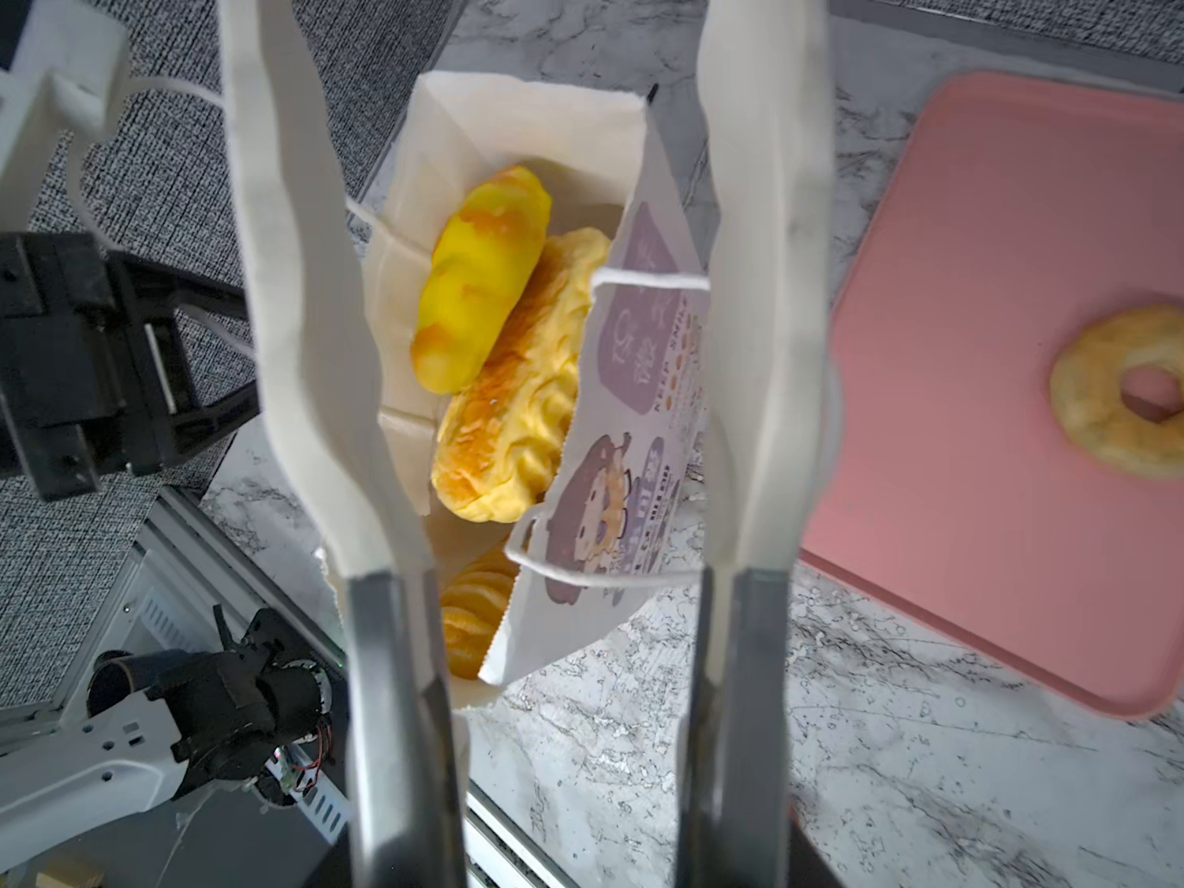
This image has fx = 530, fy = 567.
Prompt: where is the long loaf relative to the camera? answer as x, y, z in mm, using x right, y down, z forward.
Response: (-38, -69, 221)

